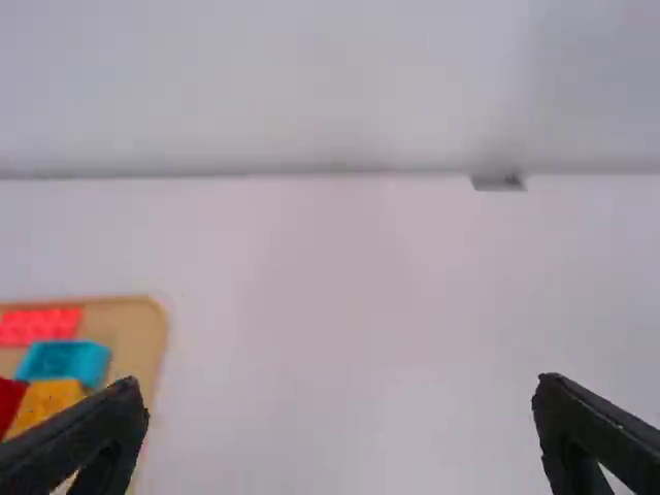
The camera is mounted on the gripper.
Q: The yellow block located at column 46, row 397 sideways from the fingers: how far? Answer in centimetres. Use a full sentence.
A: Seen from the wrist camera, the yellow block located at column 46, row 397 is offset from the fingertips by 20.8 cm to the left.
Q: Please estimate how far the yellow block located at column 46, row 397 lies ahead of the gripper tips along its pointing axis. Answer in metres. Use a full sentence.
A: Only counting the approach direction, the yellow block located at column 46, row 397 is forward of the fingertip plane by 0.139 m.
